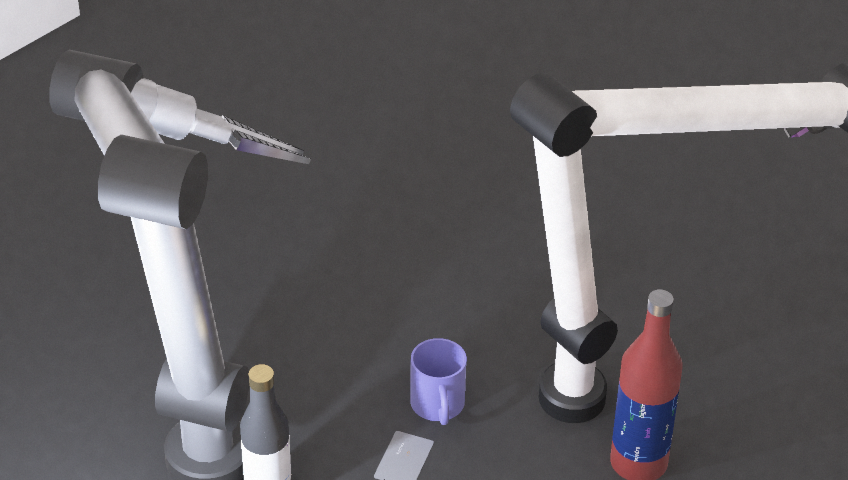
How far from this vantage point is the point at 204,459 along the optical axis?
254.9 centimetres

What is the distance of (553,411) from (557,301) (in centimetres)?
19.4

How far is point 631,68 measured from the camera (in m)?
3.208

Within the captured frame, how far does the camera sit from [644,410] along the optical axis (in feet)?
8.159

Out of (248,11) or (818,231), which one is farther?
(248,11)

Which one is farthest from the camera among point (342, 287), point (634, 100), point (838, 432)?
point (342, 287)

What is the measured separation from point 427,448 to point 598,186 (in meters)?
0.582

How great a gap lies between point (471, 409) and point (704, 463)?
0.317m

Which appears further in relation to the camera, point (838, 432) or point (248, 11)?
point (248, 11)

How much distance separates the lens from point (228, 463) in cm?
255.1

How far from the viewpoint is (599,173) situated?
118.94 inches

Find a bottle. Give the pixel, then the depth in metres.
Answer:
(647,396), 2.469 metres

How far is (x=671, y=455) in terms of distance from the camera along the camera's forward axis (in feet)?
8.583

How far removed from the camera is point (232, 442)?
256.9 centimetres

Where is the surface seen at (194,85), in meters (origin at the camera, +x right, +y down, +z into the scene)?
(-0.365, -0.246, 3.162)

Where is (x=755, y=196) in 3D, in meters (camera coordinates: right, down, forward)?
(0.498, -0.065, 2.988)

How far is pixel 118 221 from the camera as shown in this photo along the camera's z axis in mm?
2930

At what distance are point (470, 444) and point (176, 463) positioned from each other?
1.269 ft
